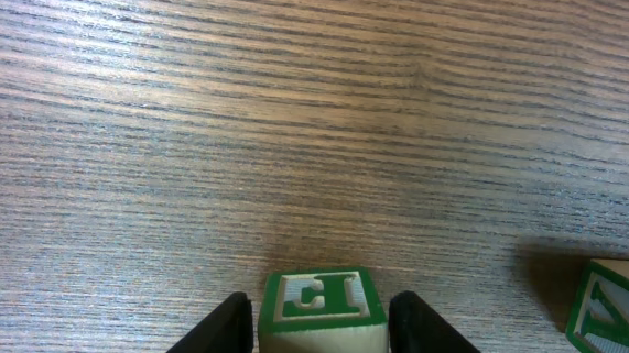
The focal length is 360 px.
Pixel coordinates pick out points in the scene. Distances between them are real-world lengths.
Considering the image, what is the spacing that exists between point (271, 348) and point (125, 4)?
90 millimetres

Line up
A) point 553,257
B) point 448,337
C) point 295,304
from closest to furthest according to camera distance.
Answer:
point 448,337 < point 295,304 < point 553,257

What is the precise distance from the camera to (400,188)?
0.10 meters

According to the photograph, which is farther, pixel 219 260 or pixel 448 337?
pixel 219 260

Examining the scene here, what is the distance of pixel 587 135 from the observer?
3.99 inches

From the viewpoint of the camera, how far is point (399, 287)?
10.9 centimetres

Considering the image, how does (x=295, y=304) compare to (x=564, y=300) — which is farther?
(x=564, y=300)

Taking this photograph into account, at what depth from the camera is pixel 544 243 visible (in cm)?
10.7

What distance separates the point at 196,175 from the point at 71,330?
0.06m

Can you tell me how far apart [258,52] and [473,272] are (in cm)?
9.0

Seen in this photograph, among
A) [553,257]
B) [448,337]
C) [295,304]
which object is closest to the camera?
[448,337]

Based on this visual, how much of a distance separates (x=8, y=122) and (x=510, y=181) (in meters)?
0.14

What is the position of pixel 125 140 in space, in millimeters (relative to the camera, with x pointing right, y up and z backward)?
(-51, 10, -98)

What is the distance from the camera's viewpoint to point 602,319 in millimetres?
100

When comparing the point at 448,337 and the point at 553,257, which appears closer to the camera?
the point at 448,337

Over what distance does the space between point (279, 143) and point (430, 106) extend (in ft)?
0.14

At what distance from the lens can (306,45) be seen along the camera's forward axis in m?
0.09

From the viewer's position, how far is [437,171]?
0.10m

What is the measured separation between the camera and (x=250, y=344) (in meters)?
0.10

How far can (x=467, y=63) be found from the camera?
9.6 centimetres

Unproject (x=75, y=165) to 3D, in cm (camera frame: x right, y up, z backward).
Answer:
(-6.5, 0.3, -9.9)

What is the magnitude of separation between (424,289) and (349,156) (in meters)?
0.05

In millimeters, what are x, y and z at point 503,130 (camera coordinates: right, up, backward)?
(54, 13, -100)
